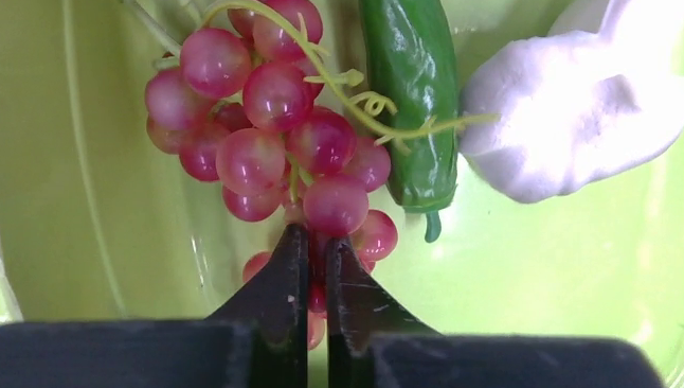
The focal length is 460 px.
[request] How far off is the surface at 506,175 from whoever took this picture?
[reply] 6.7 inches.
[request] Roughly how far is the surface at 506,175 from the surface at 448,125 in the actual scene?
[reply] 1.6 inches.
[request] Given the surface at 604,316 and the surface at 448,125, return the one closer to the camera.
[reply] The surface at 448,125.
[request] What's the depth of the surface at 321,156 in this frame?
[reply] 4.8 inches.
